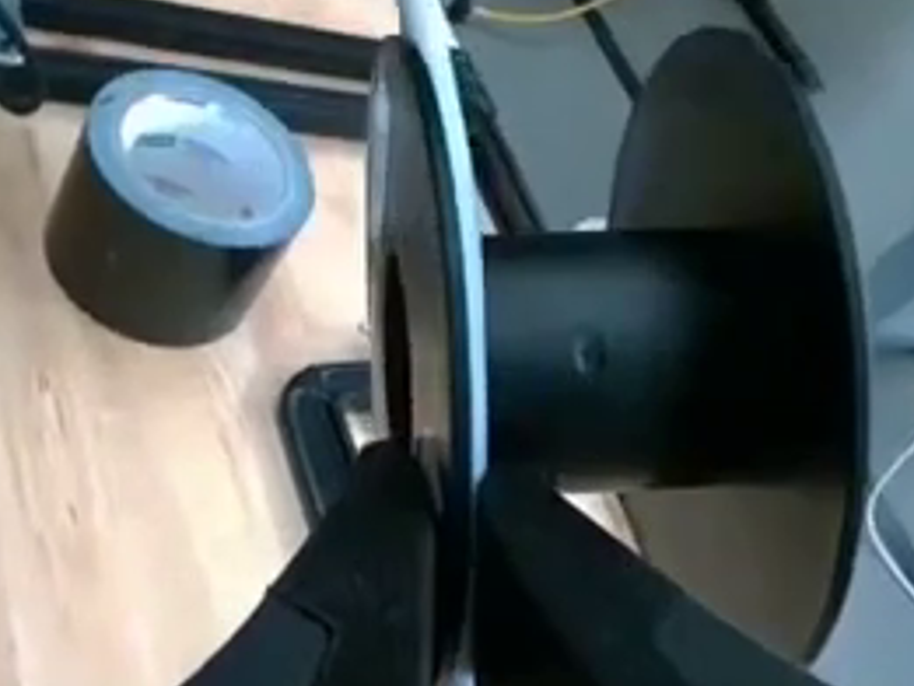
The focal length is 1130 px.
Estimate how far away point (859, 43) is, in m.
3.428
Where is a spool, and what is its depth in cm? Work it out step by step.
Position in the image: (187, 190)
Endpoints: (114, 331), (233, 93)
Size in the image = sqrt((233 - 114)**2 + (331 - 93)**2) = 266 px
Physical size ~ 12.5 cm
Distance = focal length * physical size / size in the image = 1130 * 12.5 / 266 = 53.1 cm
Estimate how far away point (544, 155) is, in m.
2.279
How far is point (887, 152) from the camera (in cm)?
303.1
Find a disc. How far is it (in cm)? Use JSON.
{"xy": [723, 155], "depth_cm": 13.3}
